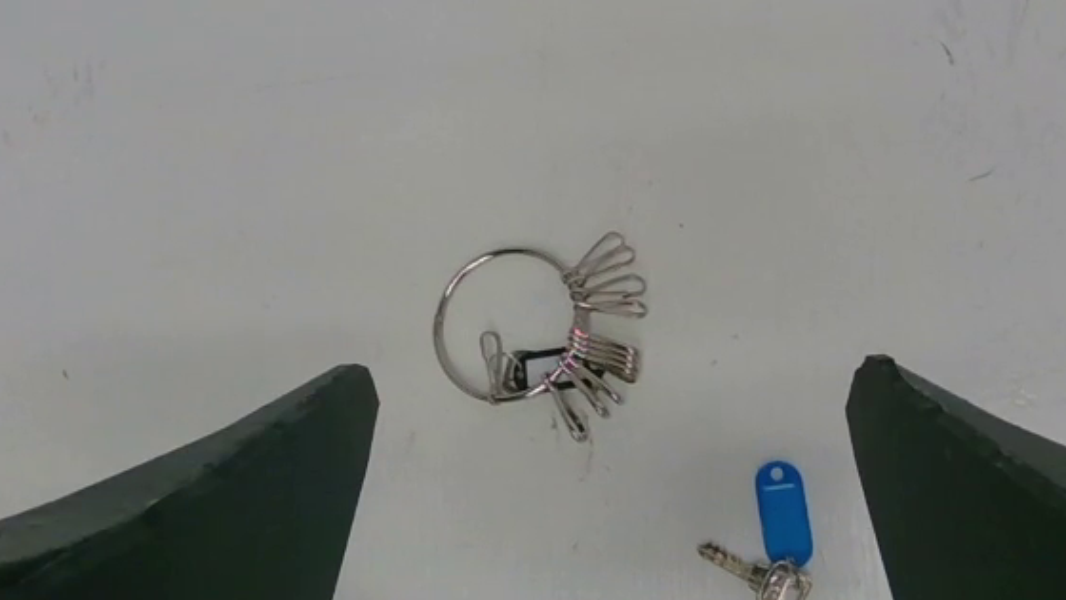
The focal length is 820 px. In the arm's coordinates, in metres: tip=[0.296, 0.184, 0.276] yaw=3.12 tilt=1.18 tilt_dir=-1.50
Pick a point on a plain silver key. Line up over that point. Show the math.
Plain silver key: pixel (779, 583)
Going straight down, the gripper lands at: (735, 465)
Gap right in the picture ≈ 0.017 m
Gap up in the picture ≈ -0.053 m
Picture right, in the arm's axes = (cos(yaw), sin(yaw)) = (cos(3.12), sin(3.12)) = (-1.000, 0.022)
Picture up, in the arm's axes = (-sin(yaw), cos(yaw)) = (-0.022, -1.000)
Move = gap right × picture right + gap up × picture up = 0.017 × (-1.000, 0.022) + (-0.053) × (-0.022, -1.000) = (-0.016, 0.053) m
New position = tip + move = (0.296, 0.184) + (-0.016, 0.053) = (0.280, 0.237) m
Distance to move = √((-0.016)² + 0.053²) = 0.055 m
Already lined up (within 0.02 m)? 0.055 ≥ 0.02, so no
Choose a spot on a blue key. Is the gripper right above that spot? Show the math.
Blue key: pixel (779, 488)
Going straight down, the gripper lands at: (735, 465)
Gap right in the picture ≈ 0.020 m
Gap up in the picture ≈ -0.011 m
Picture right, in the arm's axes = (cos(yaw), sin(yaw)) = (cos(3.12), sin(3.12)) = (-1.000, 0.022)
Picture up, in the arm's axes = (-sin(yaw), cos(yaw)) = (-0.022, -1.000)
Move = gap right × picture right + gap up × picture up = 0.020 × (-1.000, 0.022) + (-0.011) × (-0.022, -1.000) = (-0.020, 0.011) m
New position = tip + move = (0.296, 0.184) + (-0.020, 0.011) = (0.276, 0.195) m
Distance to move = √((-0.020)² + 0.011²) = 0.023 m
Lined up (within 0.02 m)? 0.023 ≥ 0.02, so no
